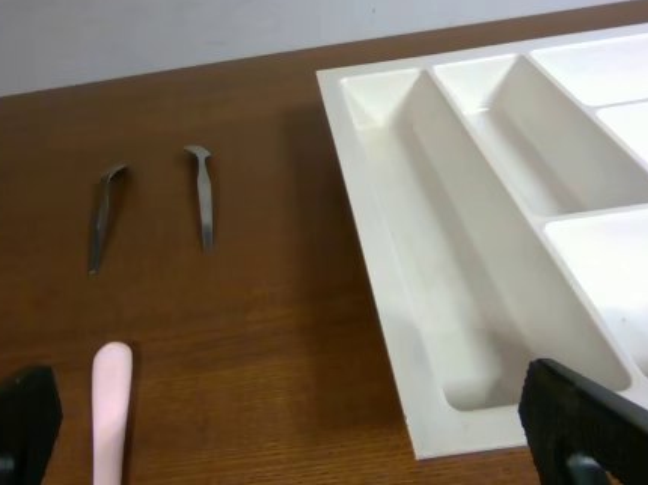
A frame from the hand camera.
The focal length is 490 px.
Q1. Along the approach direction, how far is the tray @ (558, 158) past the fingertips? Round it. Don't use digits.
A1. eleven inches

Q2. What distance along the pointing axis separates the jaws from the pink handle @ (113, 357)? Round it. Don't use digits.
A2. six inches

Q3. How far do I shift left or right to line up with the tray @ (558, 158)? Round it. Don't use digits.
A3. right: eight inches

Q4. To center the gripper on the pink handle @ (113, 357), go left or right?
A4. left

